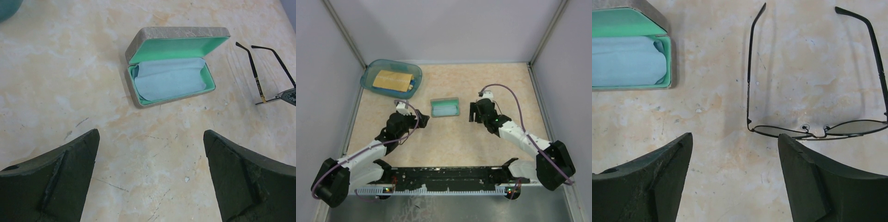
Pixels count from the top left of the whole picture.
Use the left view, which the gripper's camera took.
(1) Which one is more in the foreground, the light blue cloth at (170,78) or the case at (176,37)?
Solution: The case
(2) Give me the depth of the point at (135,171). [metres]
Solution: 0.239 m
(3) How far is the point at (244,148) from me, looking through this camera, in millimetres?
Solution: 102 mm
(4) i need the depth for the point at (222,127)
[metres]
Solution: 0.330 m
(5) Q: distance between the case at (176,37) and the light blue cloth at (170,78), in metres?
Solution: 0.085 m
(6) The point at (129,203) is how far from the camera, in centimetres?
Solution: 22.4 cm
